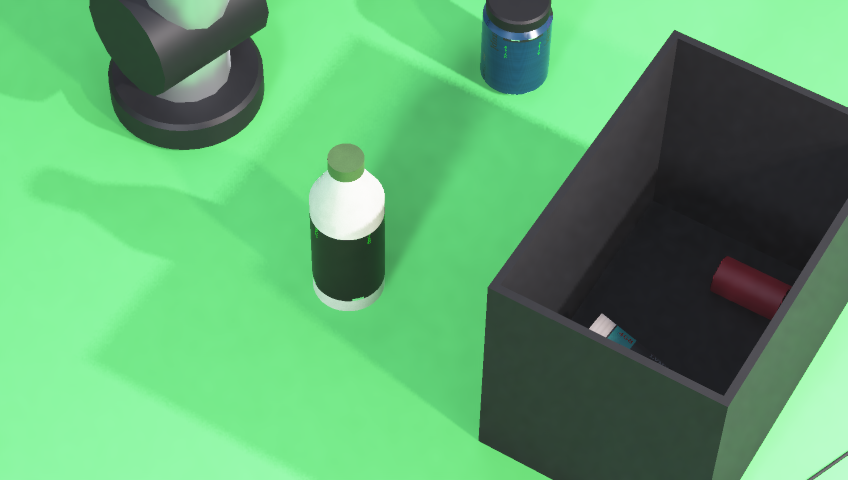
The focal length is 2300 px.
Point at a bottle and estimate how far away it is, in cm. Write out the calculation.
Position in the image: (347, 232)
Endpoints: (310, 227), (384, 227)
Size in pixels = 384 - 310 = 74 px
Actual size: about 6.1 cm
Distance = focal length * actual size / size in pixels = 2300 * 6.1 / 74 = 189.6 cm
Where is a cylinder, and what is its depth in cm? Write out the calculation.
Position in the image: (749, 287)
Endpoints: (741, 305), (757, 271)
Size in pixels = sqrt((757 - 741)^2 + (305 - 271)^2) = 38 px
Actual size: about 3.2 cm
Distance = focal length * actual size / size in pixels = 2300 * 3.2 / 38 = 193.7 cm
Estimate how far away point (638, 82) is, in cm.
182.8
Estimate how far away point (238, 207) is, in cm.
202.5
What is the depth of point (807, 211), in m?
1.925
